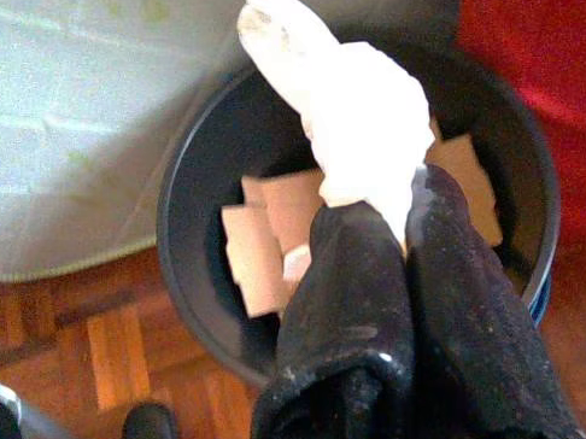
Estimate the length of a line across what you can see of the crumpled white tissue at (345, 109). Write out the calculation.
Actual size ≈ 2.3 cm
Opposite edges: (304, 131), (410, 76)
Size in pixels = √((410 - 304)² + (131 - 76)²) = 119 px
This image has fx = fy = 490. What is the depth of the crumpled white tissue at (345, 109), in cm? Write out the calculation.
Depth = focal length × actual size / size in pixels = 490 × 2.3 / 119 = 9.5 cm
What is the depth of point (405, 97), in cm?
9.0
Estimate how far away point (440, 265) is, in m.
0.064
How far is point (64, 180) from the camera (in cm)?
48.3
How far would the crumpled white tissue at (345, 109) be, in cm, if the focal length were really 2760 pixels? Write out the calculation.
Depth = focal length × actual size / size in pixels = 2760 × 2.3 / 119 = 53.3 cm
